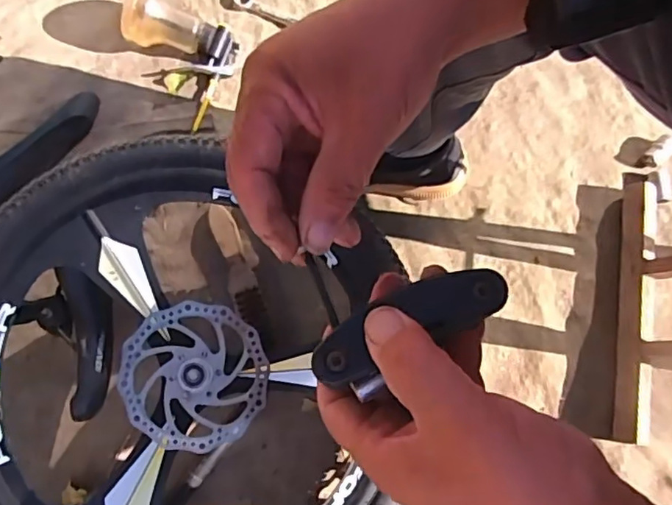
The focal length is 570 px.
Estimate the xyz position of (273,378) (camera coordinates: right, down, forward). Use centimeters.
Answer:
(-7.1, 14.2, 62.4)

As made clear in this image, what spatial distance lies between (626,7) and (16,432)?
29.89 inches

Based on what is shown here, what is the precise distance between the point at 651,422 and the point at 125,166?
0.68 m

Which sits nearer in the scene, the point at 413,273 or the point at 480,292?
the point at 480,292

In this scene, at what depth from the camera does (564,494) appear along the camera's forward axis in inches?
8.24

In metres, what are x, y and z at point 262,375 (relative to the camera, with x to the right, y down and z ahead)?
(-0.080, 0.133, 0.601)

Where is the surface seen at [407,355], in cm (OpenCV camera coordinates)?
(2.7, 4.0, 21.8)

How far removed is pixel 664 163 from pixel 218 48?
59.7 centimetres

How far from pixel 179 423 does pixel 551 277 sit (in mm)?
488

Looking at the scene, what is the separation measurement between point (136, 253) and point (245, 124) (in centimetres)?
42.1

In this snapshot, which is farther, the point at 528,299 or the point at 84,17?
the point at 84,17

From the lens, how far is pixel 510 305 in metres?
0.74

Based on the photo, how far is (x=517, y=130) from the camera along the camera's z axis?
0.80 m

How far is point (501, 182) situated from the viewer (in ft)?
2.60

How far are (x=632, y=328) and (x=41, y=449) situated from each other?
0.76m

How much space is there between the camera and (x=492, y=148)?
80.0 centimetres

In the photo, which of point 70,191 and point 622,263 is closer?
point 70,191

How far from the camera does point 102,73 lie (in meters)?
0.84

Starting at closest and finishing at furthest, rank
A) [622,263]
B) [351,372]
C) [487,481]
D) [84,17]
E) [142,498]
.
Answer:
[487,481], [351,372], [142,498], [622,263], [84,17]

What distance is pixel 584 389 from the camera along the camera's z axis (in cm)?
71.0

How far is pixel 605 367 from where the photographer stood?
2.336ft

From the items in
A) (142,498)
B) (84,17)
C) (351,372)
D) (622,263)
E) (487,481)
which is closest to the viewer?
(487,481)

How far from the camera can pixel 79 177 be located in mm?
610
